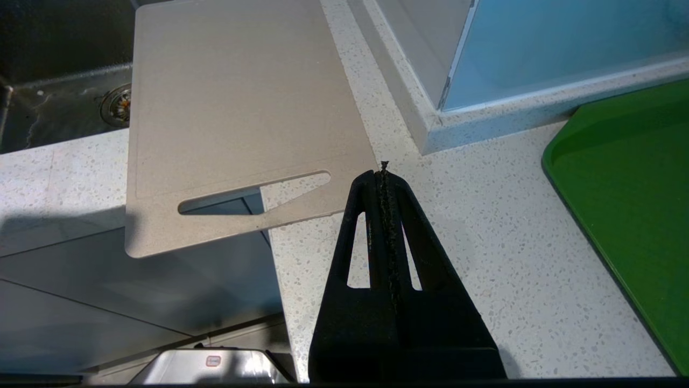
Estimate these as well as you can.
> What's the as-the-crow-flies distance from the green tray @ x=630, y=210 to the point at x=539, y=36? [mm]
~194mm.
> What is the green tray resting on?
Counter
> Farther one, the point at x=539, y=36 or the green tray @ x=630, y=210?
The green tray @ x=630, y=210.
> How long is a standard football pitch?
A standard football pitch is usually about 105 metres long.
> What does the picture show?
It shows a black gripper above a speckled counter with a beige board, a green tray and part of a sink.
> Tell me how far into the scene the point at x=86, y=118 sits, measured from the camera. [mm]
~677mm.
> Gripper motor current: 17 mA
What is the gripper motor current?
17 mA
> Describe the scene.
A black gripper is held over a white speckled counter. A beige board with a slot-shaped handle lies partly over a metal sink on the left, and a green tray sits on the right. A light blue panel stands at the back.
